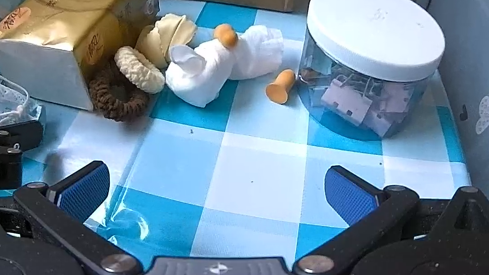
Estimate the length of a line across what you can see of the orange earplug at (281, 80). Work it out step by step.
Actual size ≈ 2.8 cm
Edges: (273, 102), (286, 68)
Size in the image = sqrt((286 - 273)^2 + (102 - 68)^2) = 36 px
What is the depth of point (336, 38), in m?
0.187
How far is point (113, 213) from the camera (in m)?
0.182
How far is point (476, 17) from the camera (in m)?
0.629
